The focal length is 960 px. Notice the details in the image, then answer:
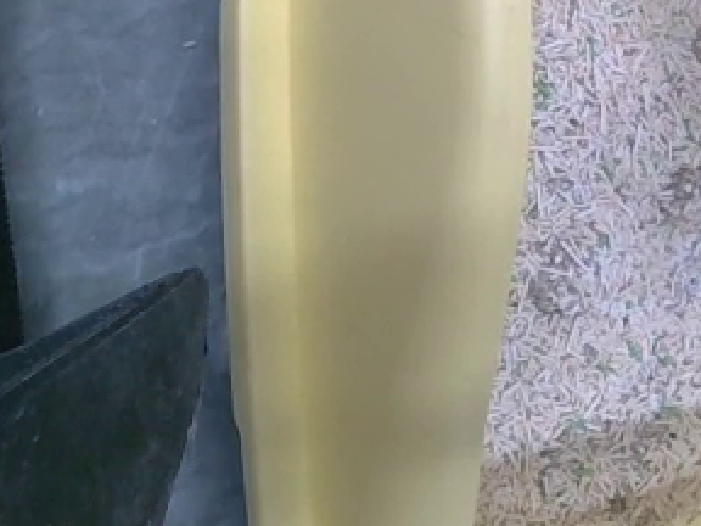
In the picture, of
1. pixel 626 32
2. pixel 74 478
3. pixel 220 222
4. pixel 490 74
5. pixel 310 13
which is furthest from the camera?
pixel 626 32

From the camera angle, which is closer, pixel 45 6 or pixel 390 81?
pixel 390 81

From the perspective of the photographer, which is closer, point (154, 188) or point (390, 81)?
point (390, 81)

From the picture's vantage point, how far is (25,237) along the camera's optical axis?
0.918 ft

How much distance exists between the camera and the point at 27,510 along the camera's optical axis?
10.5 cm

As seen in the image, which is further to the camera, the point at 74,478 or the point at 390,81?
the point at 390,81

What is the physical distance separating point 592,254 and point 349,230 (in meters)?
0.162

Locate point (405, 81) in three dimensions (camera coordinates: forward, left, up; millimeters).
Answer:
(191, -11, 37)

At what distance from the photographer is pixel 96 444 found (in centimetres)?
11.9

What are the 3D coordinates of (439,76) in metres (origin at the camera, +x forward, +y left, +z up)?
(0.183, -0.017, 0.036)

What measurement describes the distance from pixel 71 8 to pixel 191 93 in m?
0.040

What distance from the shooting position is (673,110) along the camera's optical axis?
0.364m

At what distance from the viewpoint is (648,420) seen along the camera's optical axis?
37.4cm

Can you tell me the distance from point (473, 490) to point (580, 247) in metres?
0.156

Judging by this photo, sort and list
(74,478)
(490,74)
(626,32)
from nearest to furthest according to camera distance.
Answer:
(74,478), (490,74), (626,32)

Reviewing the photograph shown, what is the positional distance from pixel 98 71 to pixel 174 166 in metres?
0.034

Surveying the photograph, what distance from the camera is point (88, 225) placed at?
28.7cm

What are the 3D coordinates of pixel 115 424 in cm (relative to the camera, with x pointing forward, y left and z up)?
(12.4, 2.8, -1.9)

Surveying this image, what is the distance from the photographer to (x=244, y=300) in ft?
0.731

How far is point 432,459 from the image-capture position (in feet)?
0.660

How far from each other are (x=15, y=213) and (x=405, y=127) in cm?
13.4

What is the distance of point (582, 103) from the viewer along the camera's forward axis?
1.103ft

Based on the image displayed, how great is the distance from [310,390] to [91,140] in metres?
0.110
